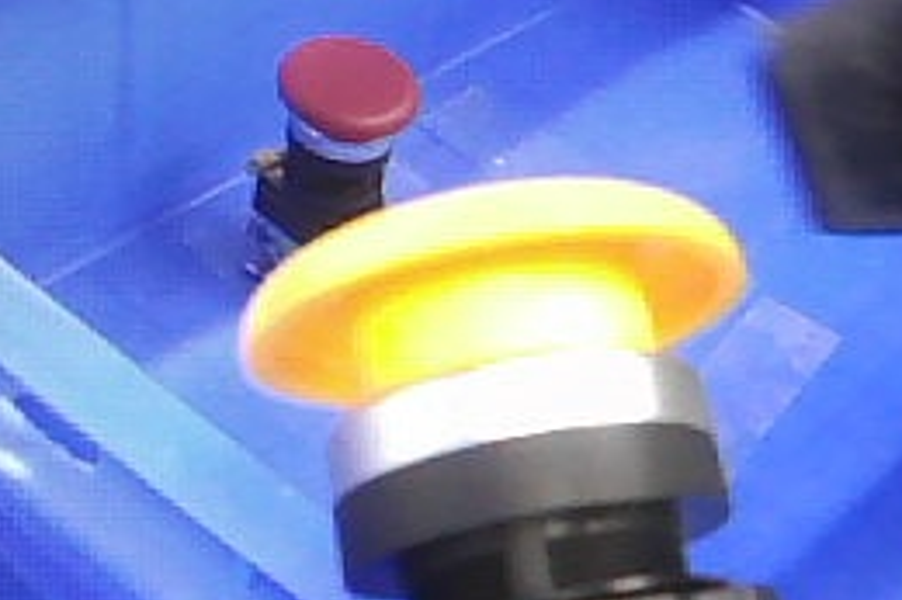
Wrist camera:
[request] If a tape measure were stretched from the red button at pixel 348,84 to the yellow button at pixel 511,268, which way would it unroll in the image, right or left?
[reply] right
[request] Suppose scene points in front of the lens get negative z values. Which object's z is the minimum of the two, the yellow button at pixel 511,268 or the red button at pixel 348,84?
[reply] the red button
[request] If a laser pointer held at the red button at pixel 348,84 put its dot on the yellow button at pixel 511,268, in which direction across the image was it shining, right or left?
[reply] right
